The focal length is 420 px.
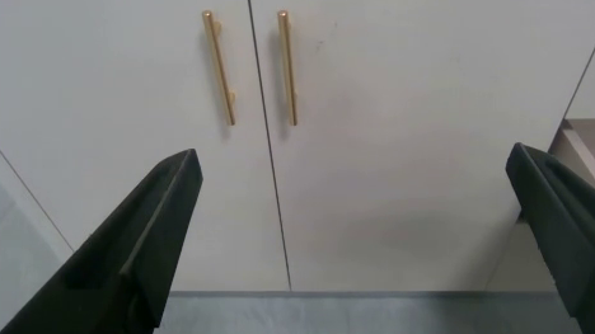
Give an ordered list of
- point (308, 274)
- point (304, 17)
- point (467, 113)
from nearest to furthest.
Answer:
point (304, 17), point (467, 113), point (308, 274)

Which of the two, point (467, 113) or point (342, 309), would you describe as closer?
point (467, 113)

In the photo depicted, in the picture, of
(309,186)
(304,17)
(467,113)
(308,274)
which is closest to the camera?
(304,17)

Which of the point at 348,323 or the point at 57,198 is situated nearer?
the point at 57,198

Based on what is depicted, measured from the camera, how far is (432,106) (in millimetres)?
526

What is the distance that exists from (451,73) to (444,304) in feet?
1.956

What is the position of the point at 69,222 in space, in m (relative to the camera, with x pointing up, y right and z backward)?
(-0.093, -0.376, -0.706)

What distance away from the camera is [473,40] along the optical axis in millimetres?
465

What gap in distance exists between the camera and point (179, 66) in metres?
0.503

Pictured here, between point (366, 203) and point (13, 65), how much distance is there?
50.0cm

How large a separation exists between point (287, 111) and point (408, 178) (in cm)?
21.6

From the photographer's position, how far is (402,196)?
64.1 centimetres

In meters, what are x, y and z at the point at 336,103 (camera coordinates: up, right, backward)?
(0.081, 0.050, -0.530)

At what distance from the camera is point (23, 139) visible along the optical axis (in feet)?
1.940

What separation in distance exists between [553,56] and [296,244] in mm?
479

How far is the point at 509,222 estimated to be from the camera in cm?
67.7

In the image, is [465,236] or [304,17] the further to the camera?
[465,236]

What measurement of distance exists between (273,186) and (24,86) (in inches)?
13.42

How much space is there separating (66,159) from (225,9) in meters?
0.337

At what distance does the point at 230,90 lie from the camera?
20.52 inches

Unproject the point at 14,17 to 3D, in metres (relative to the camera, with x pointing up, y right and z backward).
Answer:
(0.163, -0.307, -0.474)

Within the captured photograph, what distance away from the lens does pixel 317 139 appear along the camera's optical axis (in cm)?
56.9

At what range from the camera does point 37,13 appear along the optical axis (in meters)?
0.468
